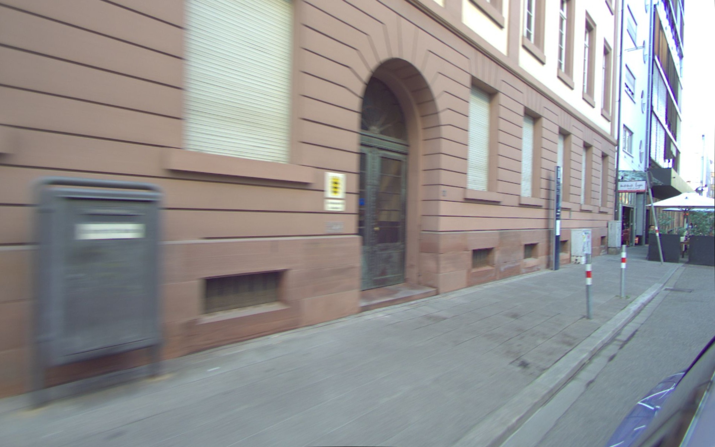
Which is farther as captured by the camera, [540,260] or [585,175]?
[585,175]

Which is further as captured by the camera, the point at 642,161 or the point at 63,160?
the point at 642,161

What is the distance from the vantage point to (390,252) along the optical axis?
662 centimetres

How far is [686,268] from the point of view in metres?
11.3

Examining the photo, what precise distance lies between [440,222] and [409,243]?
72cm

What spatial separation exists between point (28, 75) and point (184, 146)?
1170mm

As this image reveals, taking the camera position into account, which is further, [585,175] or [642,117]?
[642,117]

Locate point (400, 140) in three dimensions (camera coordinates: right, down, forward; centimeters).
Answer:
(87, -138, 675)

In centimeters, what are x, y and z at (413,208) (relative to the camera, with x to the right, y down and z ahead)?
(114, -20, 690)

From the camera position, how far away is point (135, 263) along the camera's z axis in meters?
2.70

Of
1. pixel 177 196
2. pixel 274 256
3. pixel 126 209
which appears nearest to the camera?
pixel 126 209

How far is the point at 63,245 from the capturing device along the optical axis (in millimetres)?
2395

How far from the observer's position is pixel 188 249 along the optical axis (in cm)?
347

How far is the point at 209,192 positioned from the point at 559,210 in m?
9.65

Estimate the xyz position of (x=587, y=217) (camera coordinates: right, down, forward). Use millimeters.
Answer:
(8438, -47, 13270)

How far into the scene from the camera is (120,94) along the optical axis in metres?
3.11

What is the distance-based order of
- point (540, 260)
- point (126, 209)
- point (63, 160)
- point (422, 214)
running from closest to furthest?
point (126, 209) < point (63, 160) < point (422, 214) < point (540, 260)

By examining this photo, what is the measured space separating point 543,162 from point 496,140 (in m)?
2.75

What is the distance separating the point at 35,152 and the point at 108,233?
2.78 ft

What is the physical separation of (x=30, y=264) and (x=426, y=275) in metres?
5.55

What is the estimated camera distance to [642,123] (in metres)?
20.9

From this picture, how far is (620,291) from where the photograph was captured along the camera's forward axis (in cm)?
760

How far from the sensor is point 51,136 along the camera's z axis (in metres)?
2.80
